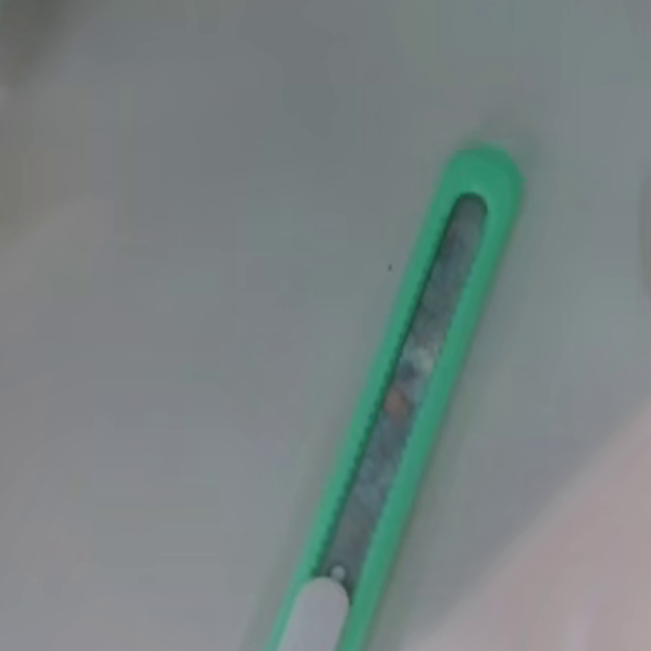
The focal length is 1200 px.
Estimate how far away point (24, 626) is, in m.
0.215
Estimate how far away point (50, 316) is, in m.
0.227
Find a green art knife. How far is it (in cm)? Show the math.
Position in the image: (352, 542)
Edge pixels: (361, 397), (440, 427)
Size in the image = √((440 - 361)² + (427 - 397)²) = 85 px
True size ≈ 1.5 cm
Depth = focal length · true size / size in the image = 1200 · 1.5 / 85 = 21.2 cm
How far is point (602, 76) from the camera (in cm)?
23.3
